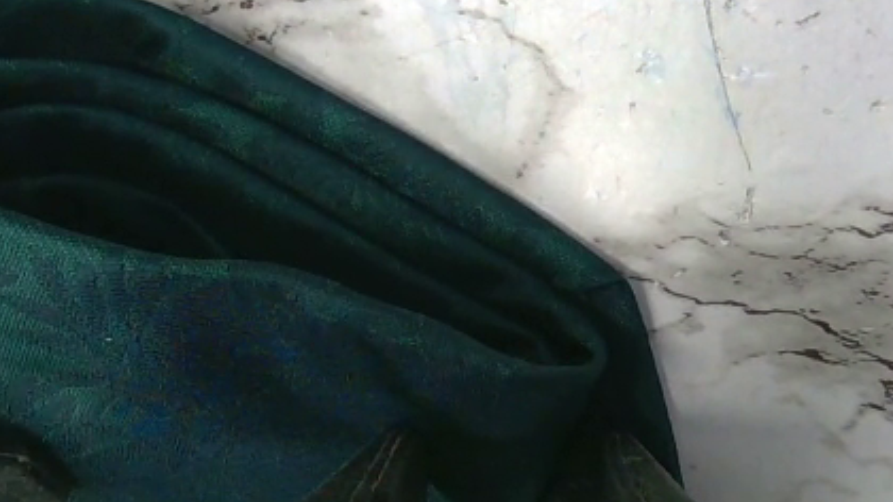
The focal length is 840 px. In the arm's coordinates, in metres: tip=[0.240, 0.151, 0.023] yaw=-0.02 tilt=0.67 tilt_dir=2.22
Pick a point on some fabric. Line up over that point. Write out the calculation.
Fabric: pixel (156, 262)
Where the gripper would land: (509, 453)
Gap right in the picture ≈ -0.038 m
Gap up in the picture ≈ 0.040 m
Picture right, in the arm's axes = (cos(yaw), sin(yaw)) = (cos(-0.02), sin(-0.02)) = (1.000, -0.020)
Picture up, in the arm's axes = (-sin(yaw), cos(yaw)) = (0.020, 1.000)
Move = gap right · picture right + gap up · picture up = -0.038 · (1.000, -0.020) + 0.040 · (0.020, 1.000) = (-0.037, 0.041) m
Target = tip + move = (0.240, 0.151) + (-0.037, 0.041) = (0.203, 0.192) m
Length of the move = √((-0.037)² + 0.041²) = 0.055 m
Lined up to begin with (within 0.02 m)? 0.055 ≥ 0.02, so no
